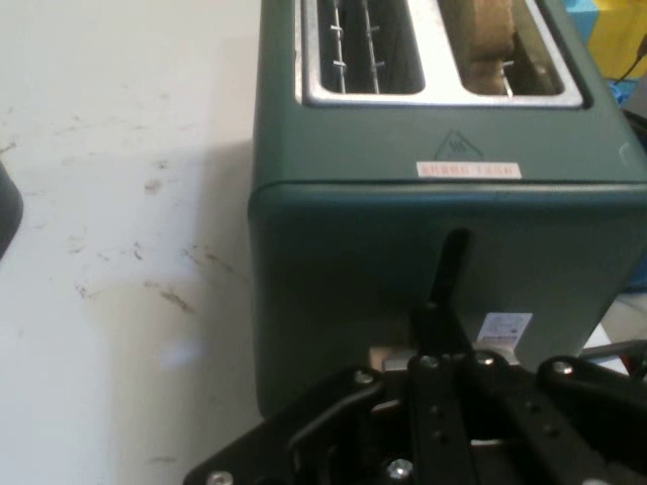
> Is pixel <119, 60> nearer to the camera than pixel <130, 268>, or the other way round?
pixel <130, 268>
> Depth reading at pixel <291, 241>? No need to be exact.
18 cm
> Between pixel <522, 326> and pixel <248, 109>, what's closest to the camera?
pixel <522, 326>
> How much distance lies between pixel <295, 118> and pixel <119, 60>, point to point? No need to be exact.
33 cm
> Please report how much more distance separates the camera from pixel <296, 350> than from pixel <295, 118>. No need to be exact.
4 cm
